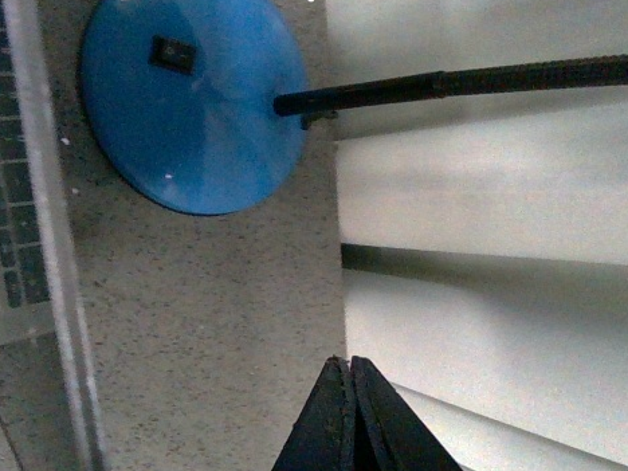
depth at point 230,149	30 cm
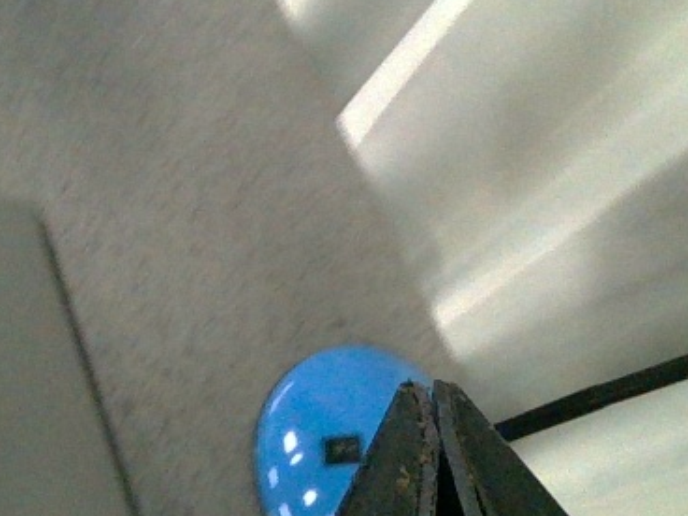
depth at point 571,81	45 cm
